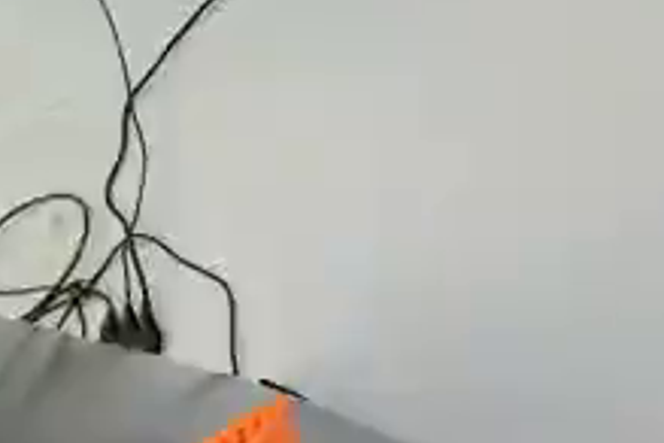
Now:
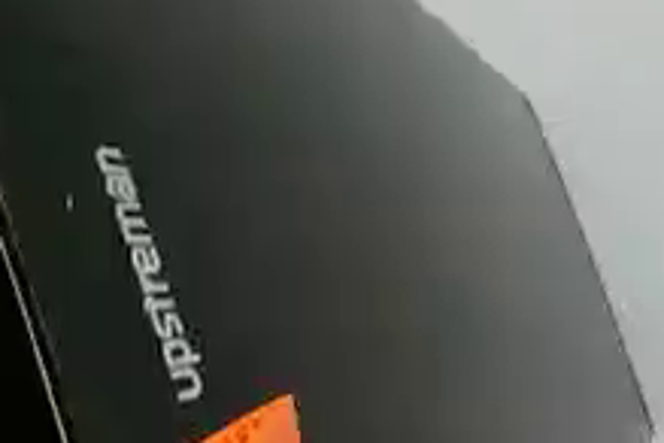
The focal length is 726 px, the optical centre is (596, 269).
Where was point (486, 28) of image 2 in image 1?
[478, 426]
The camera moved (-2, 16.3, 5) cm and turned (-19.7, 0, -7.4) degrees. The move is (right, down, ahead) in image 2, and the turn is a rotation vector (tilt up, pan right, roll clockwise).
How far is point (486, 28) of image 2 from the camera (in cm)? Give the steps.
In image 1: (478, 426)
Lens distortion: small
Corrected for the turn = (478, 426) rotated by (19.7, 0, 7.4) degrees = (476, 158)
Disparity in y = 158 - 28 = 130 px
Pixels from centre = 158 - 269 = -111 px
Depth = (focal length × move down - pixels from centre × move ahead) / disparity = (726 × 16.3 - (-111) × 5) / 130 = (11833.8 - (-555)) / 130 = 12388.8 / 130 = 95.3 cm
